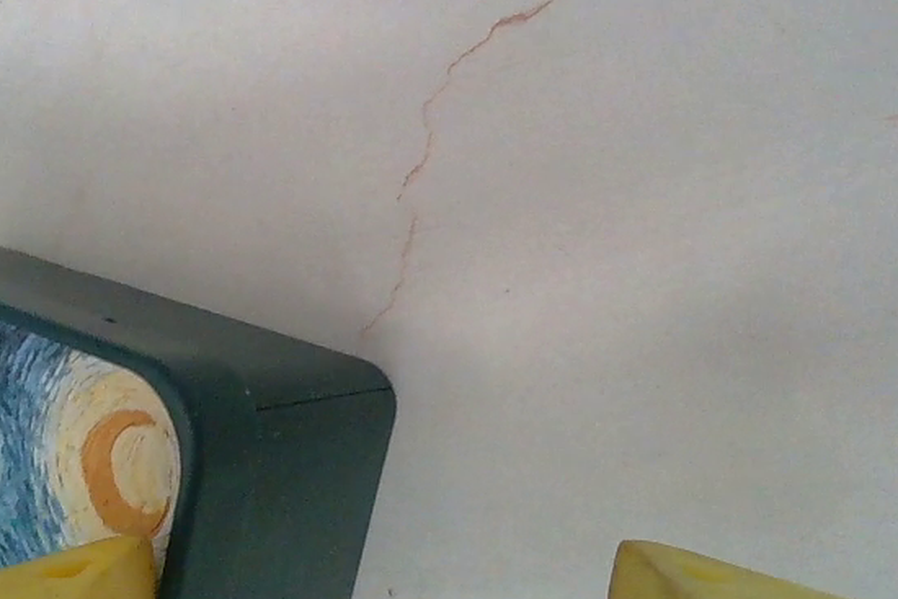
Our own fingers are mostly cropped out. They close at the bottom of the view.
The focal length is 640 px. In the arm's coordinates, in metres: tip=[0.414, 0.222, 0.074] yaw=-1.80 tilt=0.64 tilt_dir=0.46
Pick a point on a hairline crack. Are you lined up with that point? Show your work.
Hairline crack: pixel (426, 152)
Where the gripper would land if lowered straight down: (498, 493)
Offset right in the picture: about -0.018 m
Offset up in the picture: about 0.081 m
Picture right, in the arm's axes = (cos(yaw), sin(yaw)) = (cos(-1.80), sin(-1.80)) = (-0.227, -0.974)
Picture up, in the arm's axes = (-sin(yaw), cos(yaw)) = (0.974, -0.227)
Move = offset right * picture right + offset up * picture up = -0.018 * (-0.227, -0.974) + 0.081 * (0.974, -0.227) = (0.083, -0.001) m
Target = tip + move = (0.414, 0.222) + (0.083, -0.001) = (0.497, 0.221) m
Distance to move = sqrt(0.083^2 + (-0.001)^2) = 0.083 m
Lined up (within 0.02 m)? 0.083 >= 0.02, so no
